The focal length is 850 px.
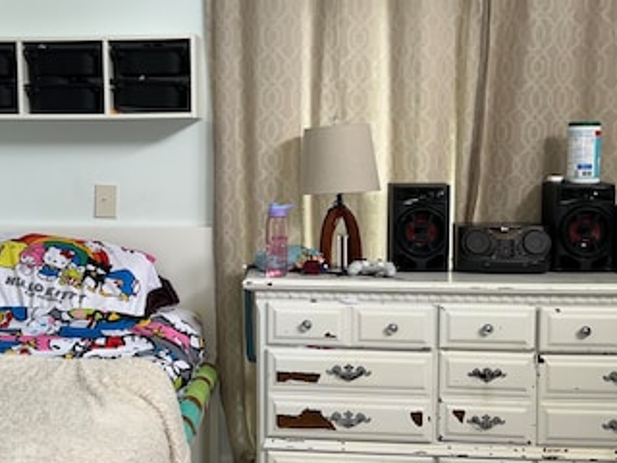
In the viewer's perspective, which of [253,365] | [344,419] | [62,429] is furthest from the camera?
[253,365]

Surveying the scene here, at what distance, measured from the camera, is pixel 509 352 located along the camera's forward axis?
266 cm

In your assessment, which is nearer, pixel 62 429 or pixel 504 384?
pixel 62 429

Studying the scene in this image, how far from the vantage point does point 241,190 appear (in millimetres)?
3088

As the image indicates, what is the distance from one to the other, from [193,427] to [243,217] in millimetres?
983

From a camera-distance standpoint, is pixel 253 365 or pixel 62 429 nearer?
pixel 62 429

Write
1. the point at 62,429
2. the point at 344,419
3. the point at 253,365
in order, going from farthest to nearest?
the point at 253,365, the point at 344,419, the point at 62,429

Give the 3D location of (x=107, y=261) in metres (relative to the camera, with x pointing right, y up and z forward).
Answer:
(-0.70, -0.10, 2.89)

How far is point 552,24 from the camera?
3.02 m

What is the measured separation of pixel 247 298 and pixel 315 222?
46 cm

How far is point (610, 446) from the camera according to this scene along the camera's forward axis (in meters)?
2.68

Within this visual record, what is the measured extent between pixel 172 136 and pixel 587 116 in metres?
1.47

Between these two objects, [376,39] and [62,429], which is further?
[376,39]

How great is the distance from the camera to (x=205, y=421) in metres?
2.91

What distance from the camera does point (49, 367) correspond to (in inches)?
81.7

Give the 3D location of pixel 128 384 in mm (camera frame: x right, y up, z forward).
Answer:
(-430, -365, 1992)

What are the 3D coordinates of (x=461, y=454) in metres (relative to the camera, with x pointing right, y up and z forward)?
(0.46, -0.68, 2.66)

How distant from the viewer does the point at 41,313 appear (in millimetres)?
2703

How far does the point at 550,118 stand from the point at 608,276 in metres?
0.60

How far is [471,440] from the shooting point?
8.78 feet

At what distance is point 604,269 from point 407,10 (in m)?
1.09

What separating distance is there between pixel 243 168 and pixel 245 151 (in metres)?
0.06

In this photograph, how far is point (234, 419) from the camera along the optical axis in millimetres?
3160
